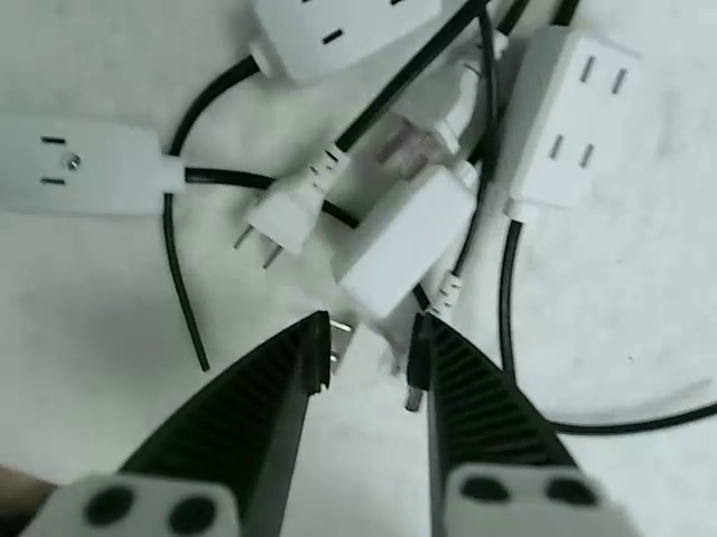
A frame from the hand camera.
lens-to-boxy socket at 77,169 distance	16.4 cm
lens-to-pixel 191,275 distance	19.8 cm
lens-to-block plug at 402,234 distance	15.3 cm
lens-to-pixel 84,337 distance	20.9 cm
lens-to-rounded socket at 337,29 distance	14.3 cm
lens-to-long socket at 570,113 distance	14.5 cm
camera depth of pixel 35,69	17.4 cm
